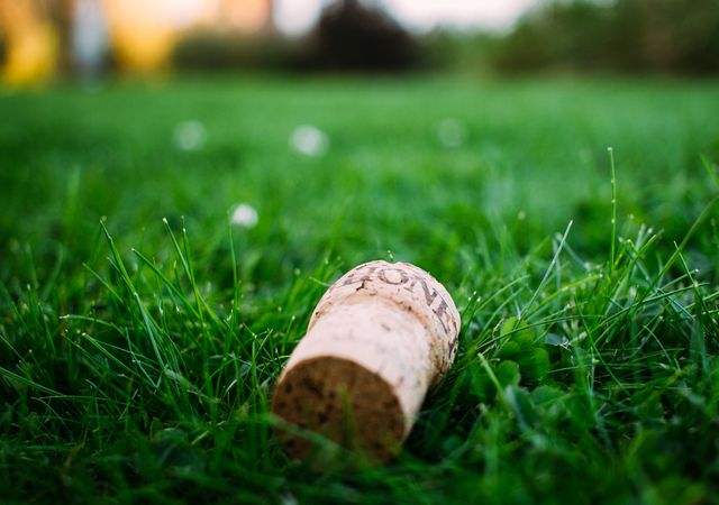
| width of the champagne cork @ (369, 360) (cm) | 3 |
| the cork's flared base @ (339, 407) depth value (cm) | 16 |
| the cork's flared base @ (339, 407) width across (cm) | 3 |
